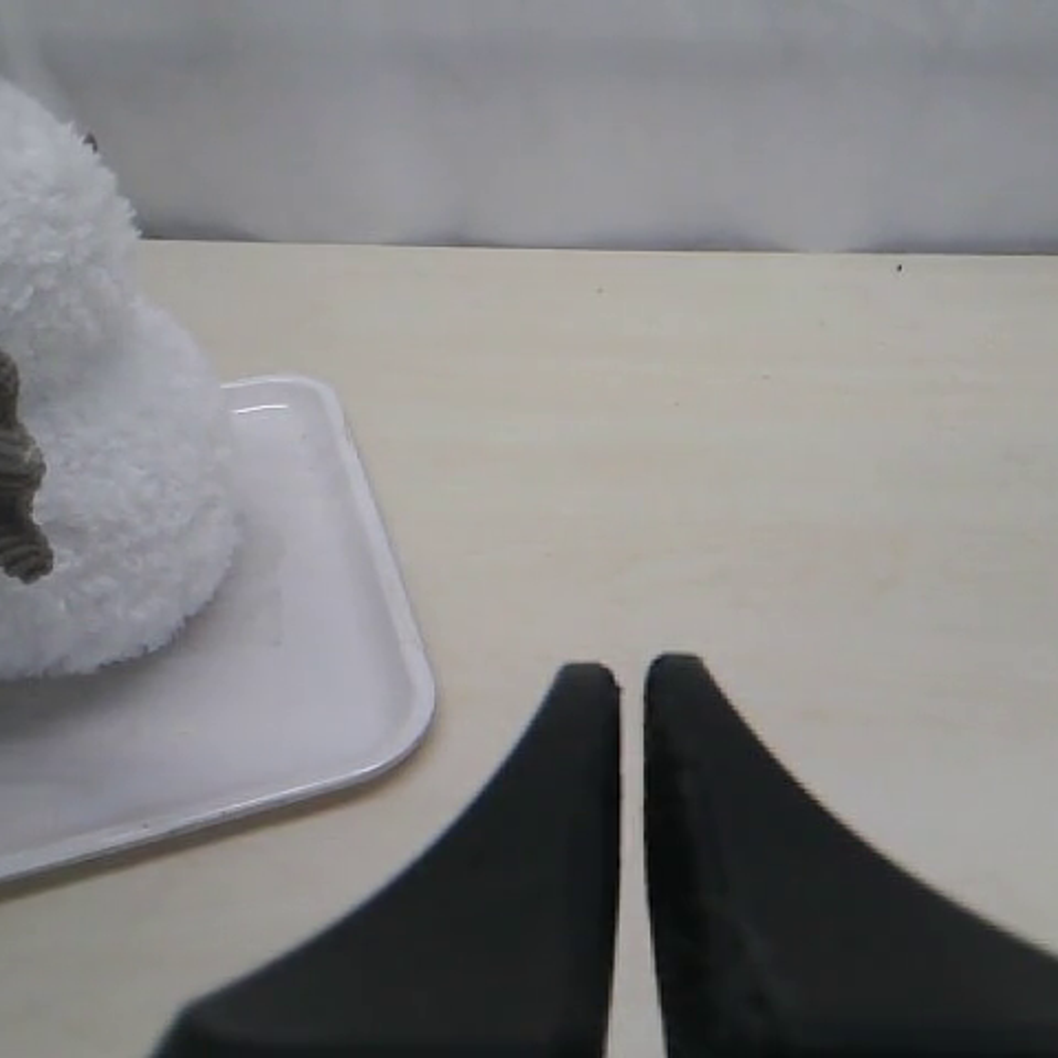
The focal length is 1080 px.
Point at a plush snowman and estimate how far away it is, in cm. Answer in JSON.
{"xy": [65, 512], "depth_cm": 31.9}
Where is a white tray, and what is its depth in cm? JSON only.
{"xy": [294, 693], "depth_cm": 37.4}
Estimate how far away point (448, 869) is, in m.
0.07
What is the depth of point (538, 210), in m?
0.68
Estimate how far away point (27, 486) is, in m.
0.30
